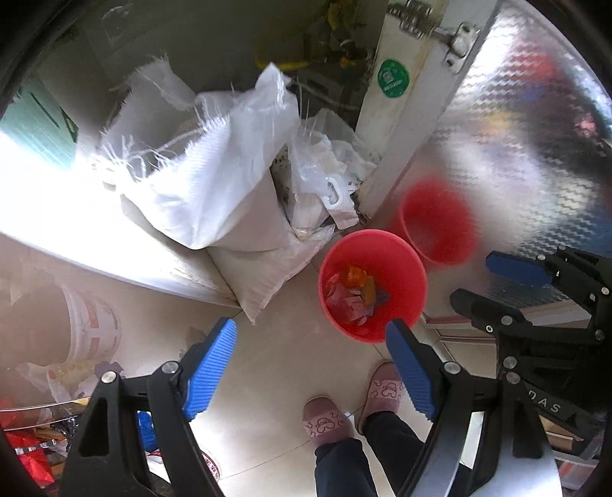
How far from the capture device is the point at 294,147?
31.9 centimetres

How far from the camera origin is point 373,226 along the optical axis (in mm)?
509

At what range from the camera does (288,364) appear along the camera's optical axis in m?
0.59

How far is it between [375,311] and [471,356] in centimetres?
29.3

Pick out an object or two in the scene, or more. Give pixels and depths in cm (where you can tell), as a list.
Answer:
- red bucket (405,267): 47.7 cm
- shiny metal door (516,133)

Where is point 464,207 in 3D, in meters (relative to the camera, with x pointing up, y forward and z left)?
(0.069, 0.264, -0.214)

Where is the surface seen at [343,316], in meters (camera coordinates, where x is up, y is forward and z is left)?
(-0.148, 0.567, -0.086)

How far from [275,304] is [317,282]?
130 mm

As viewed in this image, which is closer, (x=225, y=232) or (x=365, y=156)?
(x=225, y=232)

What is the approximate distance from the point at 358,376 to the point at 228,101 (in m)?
0.67

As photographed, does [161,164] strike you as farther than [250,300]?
No

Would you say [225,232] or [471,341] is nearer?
[225,232]

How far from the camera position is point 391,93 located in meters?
0.24

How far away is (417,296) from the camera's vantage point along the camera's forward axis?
445mm

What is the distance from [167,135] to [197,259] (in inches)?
9.84

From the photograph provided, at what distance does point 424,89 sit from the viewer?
189 mm

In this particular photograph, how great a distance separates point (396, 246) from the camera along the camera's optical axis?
17.90 inches

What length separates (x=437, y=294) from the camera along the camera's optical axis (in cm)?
45.9
